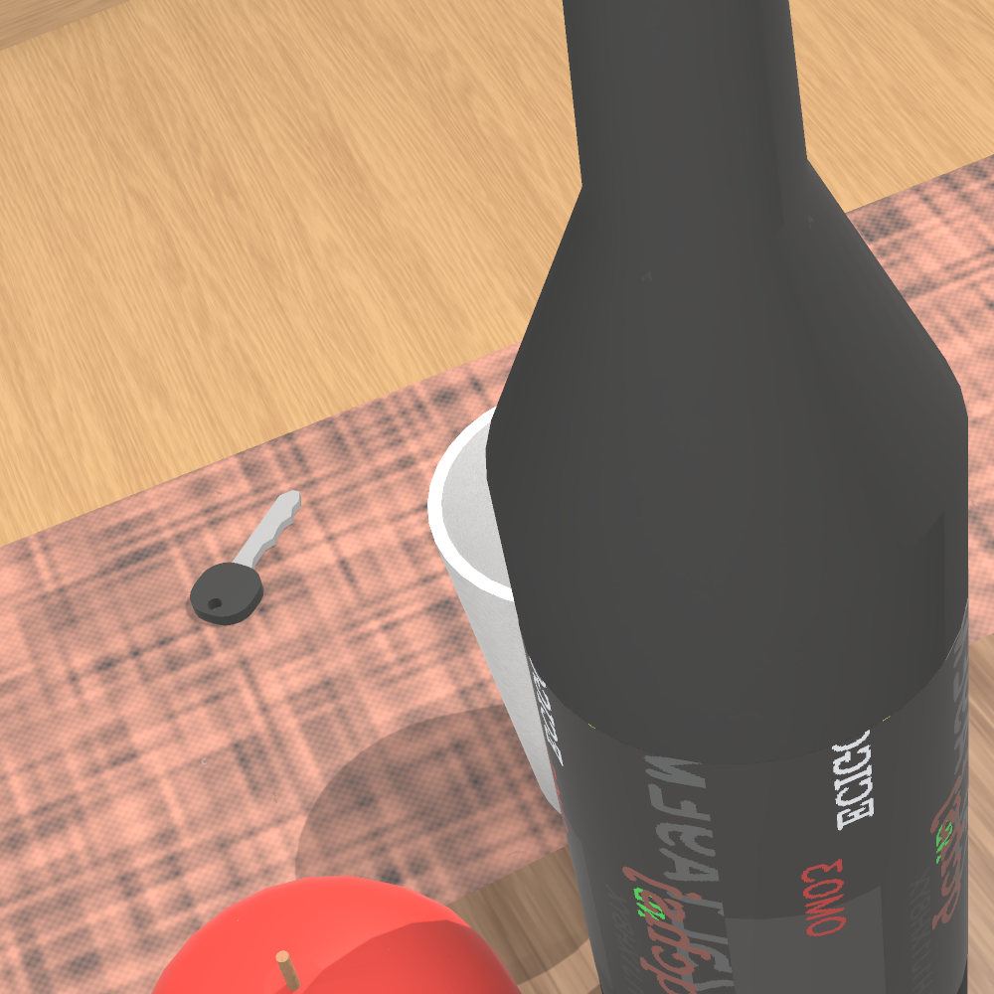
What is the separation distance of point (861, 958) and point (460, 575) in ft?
0.38

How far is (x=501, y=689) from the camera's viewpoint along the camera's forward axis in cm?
50.6

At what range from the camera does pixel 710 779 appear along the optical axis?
1.186 feet

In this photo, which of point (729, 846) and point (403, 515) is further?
point (403, 515)

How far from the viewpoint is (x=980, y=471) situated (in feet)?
1.95

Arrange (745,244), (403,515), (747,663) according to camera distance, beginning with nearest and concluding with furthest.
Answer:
1. (745,244)
2. (747,663)
3. (403,515)

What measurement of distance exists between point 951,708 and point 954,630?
1.8cm

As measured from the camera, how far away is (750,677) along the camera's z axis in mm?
341

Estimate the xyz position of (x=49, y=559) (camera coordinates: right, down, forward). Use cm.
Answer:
(-12.3, 1.7, 62.3)

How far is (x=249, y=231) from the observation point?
5.951 feet

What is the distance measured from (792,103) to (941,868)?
0.533 ft

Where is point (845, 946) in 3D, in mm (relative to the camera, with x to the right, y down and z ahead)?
(62, 79, 400)

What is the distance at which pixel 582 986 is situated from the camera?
506 mm

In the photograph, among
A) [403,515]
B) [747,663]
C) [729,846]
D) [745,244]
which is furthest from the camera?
[403,515]

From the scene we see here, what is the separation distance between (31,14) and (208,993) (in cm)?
175.0

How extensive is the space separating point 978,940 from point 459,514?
0.15 meters

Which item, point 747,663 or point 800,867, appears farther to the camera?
point 800,867

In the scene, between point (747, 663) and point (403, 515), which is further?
point (403, 515)

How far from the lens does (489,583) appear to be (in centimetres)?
46.5

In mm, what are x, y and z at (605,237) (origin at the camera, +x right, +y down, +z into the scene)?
(15, -36, 315)

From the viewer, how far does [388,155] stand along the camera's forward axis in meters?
1.85

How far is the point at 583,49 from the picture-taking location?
0.29 metres

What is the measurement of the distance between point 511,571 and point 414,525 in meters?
0.25
